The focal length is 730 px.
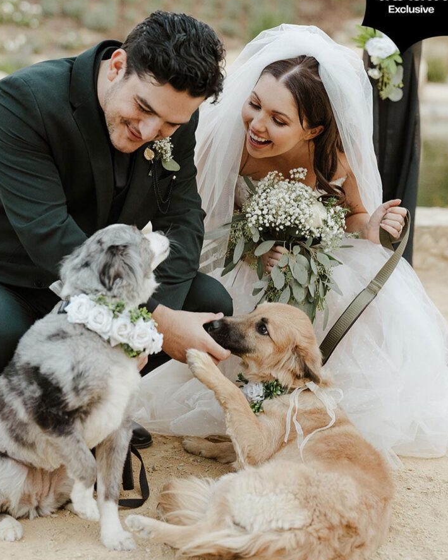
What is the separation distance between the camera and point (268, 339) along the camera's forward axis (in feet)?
11.8

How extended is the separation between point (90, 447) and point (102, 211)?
3.77 ft

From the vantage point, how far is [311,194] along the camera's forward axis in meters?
4.21

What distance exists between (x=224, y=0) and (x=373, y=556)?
81.2 feet

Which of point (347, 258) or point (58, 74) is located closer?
point (58, 74)

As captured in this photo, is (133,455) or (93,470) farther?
(133,455)

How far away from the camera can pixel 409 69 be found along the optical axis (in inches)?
229

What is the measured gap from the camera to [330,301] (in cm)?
421

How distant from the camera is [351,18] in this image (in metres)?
25.4

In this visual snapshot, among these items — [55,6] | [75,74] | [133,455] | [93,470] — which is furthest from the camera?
[55,6]

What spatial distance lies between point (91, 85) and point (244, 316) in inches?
53.1

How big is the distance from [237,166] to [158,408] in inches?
59.2

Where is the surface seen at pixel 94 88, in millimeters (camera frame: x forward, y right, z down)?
(3297, -589, -871)

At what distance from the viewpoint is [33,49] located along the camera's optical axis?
19.7m

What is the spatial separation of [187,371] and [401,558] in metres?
1.69

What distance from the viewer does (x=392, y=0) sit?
237 inches

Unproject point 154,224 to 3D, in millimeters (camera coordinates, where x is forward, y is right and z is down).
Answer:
(3916, -373, -297)

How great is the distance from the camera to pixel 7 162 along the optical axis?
10.6 feet

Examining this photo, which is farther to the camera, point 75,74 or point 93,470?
point 75,74

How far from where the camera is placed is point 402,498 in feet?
11.8

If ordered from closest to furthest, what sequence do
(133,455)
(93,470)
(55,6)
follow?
(93,470)
(133,455)
(55,6)

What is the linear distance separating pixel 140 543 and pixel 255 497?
1.88 ft

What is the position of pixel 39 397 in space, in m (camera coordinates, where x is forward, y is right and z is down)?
(2.77, -0.70, 0.44)
